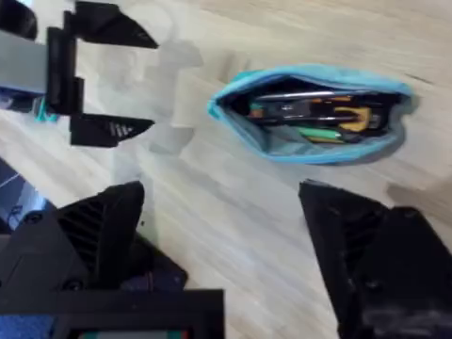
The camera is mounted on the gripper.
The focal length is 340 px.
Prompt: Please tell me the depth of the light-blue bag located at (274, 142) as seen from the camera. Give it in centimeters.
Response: 41.9 cm

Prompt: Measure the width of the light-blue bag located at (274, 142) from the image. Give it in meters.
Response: 0.106 m

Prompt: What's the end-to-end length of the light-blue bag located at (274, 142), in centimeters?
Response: 23.1 cm

